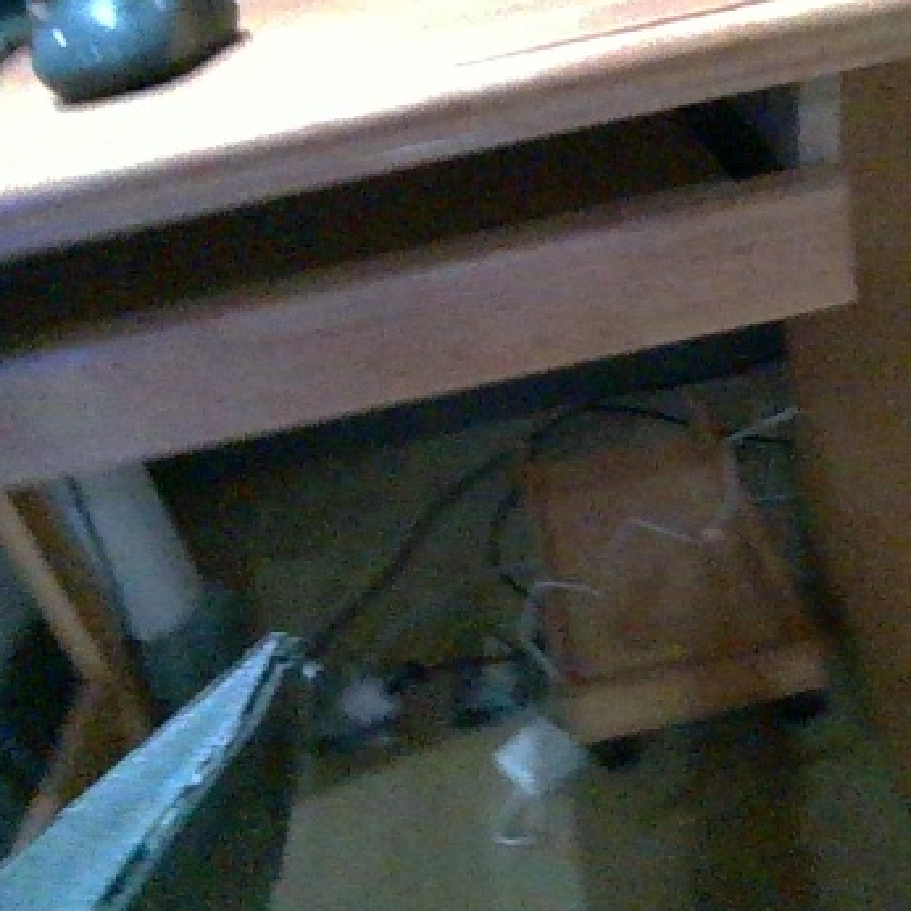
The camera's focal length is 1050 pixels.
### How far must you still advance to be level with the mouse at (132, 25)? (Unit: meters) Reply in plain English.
The axial distance from the jaws to the mouse at (132, 25) is 0.32 meters.

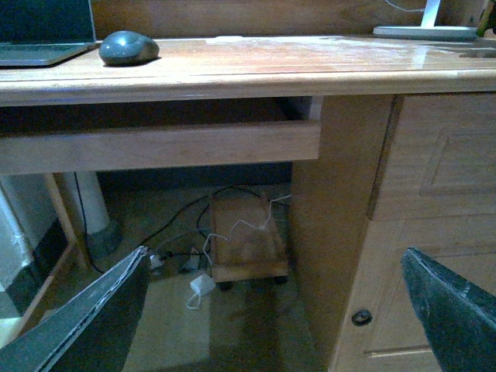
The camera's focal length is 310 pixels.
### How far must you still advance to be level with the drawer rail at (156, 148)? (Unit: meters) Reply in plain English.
The axial distance from the jaws to the drawer rail at (156, 148) is 0.26 meters.

